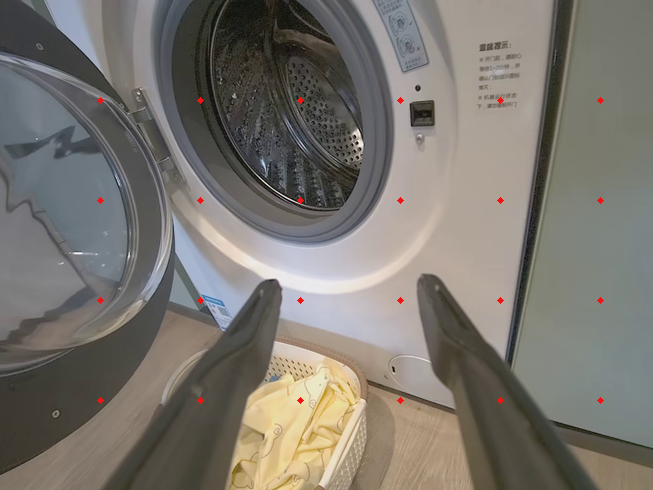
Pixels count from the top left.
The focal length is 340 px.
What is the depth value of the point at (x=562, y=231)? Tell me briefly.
About 27.2 cm.
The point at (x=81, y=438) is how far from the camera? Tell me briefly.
Around 67.3 cm.
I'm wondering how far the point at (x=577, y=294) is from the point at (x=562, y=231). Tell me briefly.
approx 7.4 cm
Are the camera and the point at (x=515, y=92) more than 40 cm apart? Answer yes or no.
no
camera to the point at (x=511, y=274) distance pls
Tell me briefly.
Approximately 32.1 cm.
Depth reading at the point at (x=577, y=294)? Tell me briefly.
Close to 29.8 cm.
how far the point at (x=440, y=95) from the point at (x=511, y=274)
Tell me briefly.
~18.6 cm
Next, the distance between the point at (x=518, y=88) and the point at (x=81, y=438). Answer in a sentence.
My estimate is 91.4 cm.
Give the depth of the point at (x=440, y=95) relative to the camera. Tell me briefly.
Somewhere near 27.6 cm.
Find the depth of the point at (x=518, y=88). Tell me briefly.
22.9 cm or so.
